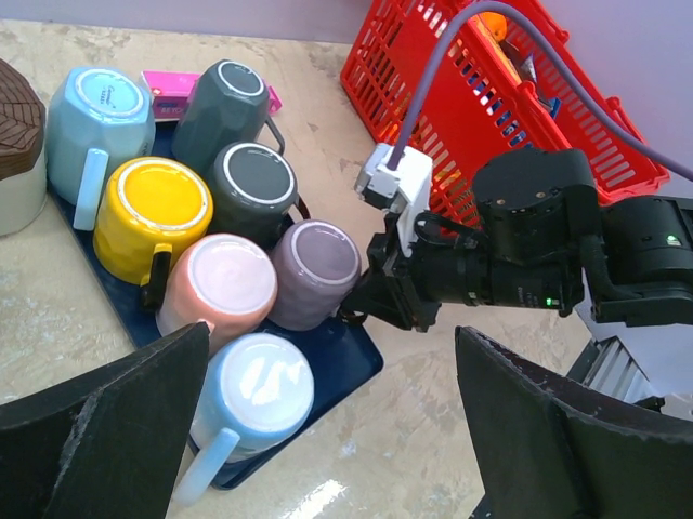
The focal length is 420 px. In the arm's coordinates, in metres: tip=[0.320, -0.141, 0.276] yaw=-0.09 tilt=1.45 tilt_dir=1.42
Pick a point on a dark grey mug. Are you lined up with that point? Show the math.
Dark grey mug: at (227, 107)
Going straight down, the gripper lands at: (180, 453)
Gap right in the image ≈ -0.041 m (measured parallel to the ground, though from here the point appears right of the landing spot)
Gap up in the image ≈ 0.286 m
Image right, in the arm's axes = (cos(yaw), sin(yaw)) = (cos(-0.09), sin(-0.09)) = (0.996, -0.090)
Image up, in the arm's axes = (-sin(yaw), cos(yaw)) = (0.090, 0.996)
Move = gap right × image right + gap up × image up = -0.041 × (0.996, -0.090) + 0.286 × (0.090, 0.996) = (-0.015, 0.289) m
Target = tip + move = (0.320, -0.141) + (-0.015, 0.289) = (0.305, 0.148) m
Length of the move = √((-0.015)² + 0.289²) = 0.289 m
Lined up (within 0.02 m)? 0.289 ≥ 0.02, so no
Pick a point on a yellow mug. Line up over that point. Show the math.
Yellow mug: at (155, 211)
Going straight down, the gripper lands at: (180, 453)
Gap right in the image ≈ -0.071 m
Gap up in the image ≈ 0.157 m
Image right, in the arm's axes = (cos(yaw), sin(yaw)) = (cos(-0.09), sin(-0.09)) = (0.996, -0.090)
Image up, in the arm's axes = (-sin(yaw), cos(yaw)) = (0.090, 0.996)
Move = gap right × image right + gap up × image up = -0.071 × (0.996, -0.090) + 0.157 × (0.090, 0.996) = (-0.057, 0.163) m
Target = tip + move = (0.320, -0.141) + (-0.057, 0.163) = (0.263, 0.022) m
Length of the move = √((-0.057)² + 0.163²) = 0.173 m
Lined up before moving (within 0.02 m)? 0.173 ≥ 0.02, so no
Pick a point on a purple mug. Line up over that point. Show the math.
Purple mug: at (316, 258)
Going straight down, the gripper lands at: (180, 453)
Gap right in the image ≈ 0.071 m
Gap up in the image ≈ 0.161 m
Image right, in the arm's axes = (cos(yaw), sin(yaw)) = (cos(-0.09), sin(-0.09)) = (0.996, -0.090)
Image up, in the arm's axes = (-sin(yaw), cos(yaw)) = (0.090, 0.996)
Move = gap right × image right + gap up × image up = 0.071 × (0.996, -0.090) + 0.161 × (0.090, 0.996) = (0.085, 0.154) m
Target = tip + move = (0.320, -0.141) + (0.085, 0.154) = (0.405, 0.013) m
Length of the move = √(0.085² + 0.154²) = 0.176 m
Lined up before moving (within 0.02 m)? 0.176 ≥ 0.02, so no
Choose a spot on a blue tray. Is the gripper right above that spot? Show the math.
Blue tray: at (342, 356)
Going straight down, the gripper lands at: (180, 453)
Gap right in the image ≈ 0.147 m
Gap up in the image ≈ 0.112 m
Image right, in the arm's axes = (cos(yaw), sin(yaw)) = (cos(-0.09), sin(-0.09)) = (0.996, -0.090)
Image up, in the arm's axes = (-sin(yaw), cos(yaw)) = (0.090, 0.996)
Move = gap right × image right + gap up × image up = 0.147 × (0.996, -0.090) + 0.112 × (0.090, 0.996) = (0.156, 0.098) m
Target = tip + move = (0.320, -0.141) + (0.156, 0.098) = (0.476, -0.043) m
Length of the move = √(0.156² + 0.098²) = 0.184 m
Lined up (within 0.02 m)? 0.184 ≥ 0.02, so no
